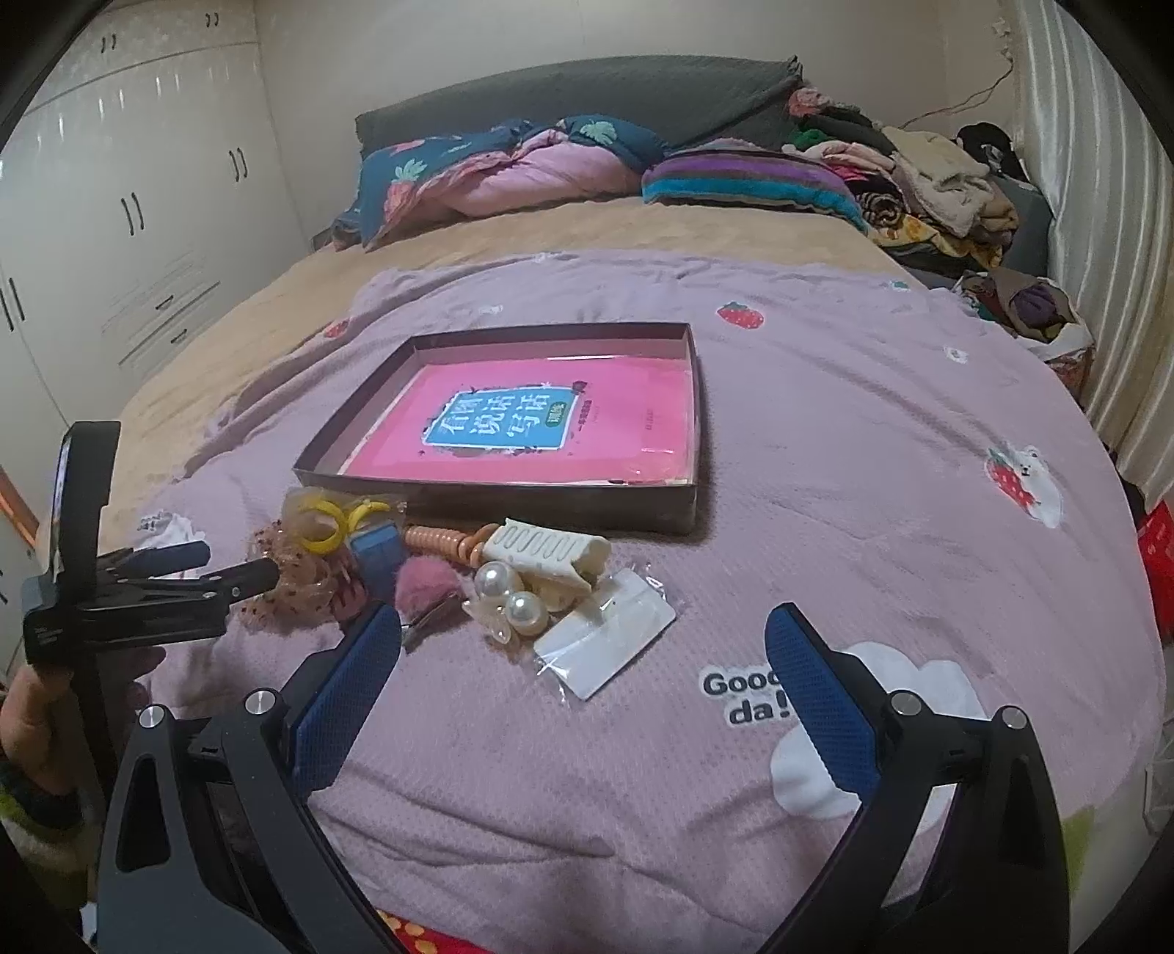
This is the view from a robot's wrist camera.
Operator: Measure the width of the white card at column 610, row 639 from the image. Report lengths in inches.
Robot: 1.6 in
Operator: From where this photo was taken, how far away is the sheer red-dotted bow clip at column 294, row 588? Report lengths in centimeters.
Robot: 23.9 cm
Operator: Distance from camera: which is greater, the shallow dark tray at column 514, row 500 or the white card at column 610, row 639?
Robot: The shallow dark tray
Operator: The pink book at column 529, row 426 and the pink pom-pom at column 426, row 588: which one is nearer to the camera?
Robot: The pink pom-pom
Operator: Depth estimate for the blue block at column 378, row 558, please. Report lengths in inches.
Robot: 9.9 in
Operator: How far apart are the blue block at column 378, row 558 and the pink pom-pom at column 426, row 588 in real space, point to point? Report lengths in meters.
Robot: 0.042 m
